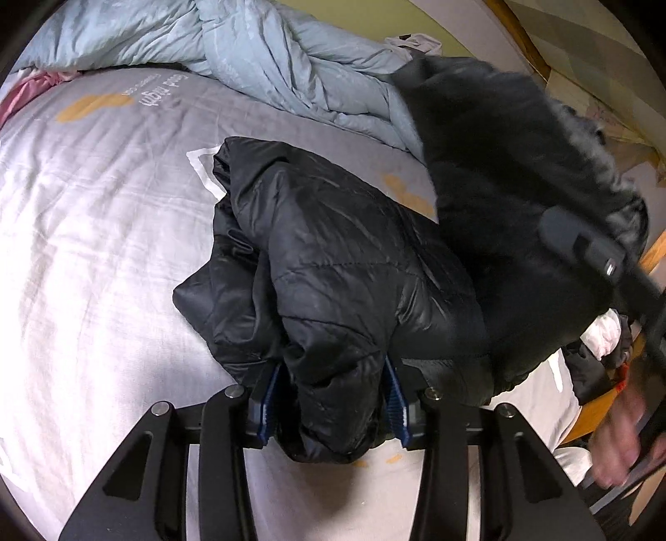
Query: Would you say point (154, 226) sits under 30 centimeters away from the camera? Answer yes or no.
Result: Yes.
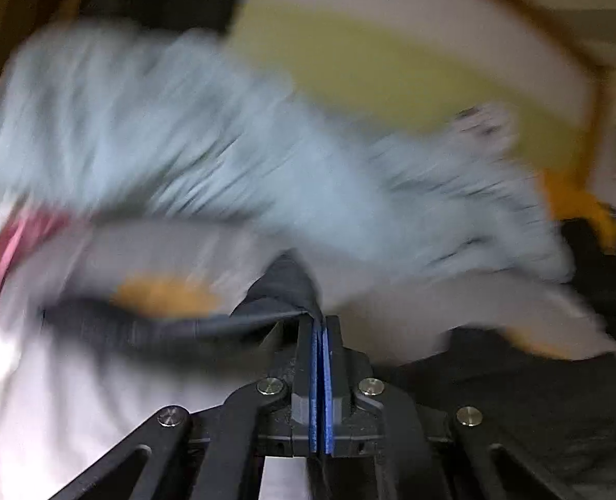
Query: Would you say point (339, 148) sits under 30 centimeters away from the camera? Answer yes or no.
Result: No.
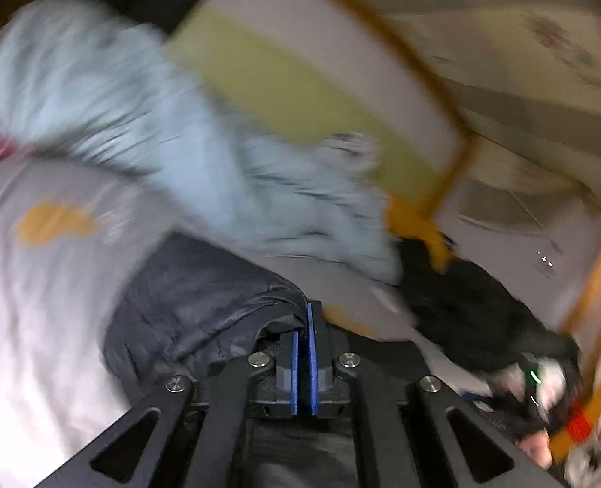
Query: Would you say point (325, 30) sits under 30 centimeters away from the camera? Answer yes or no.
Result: No.
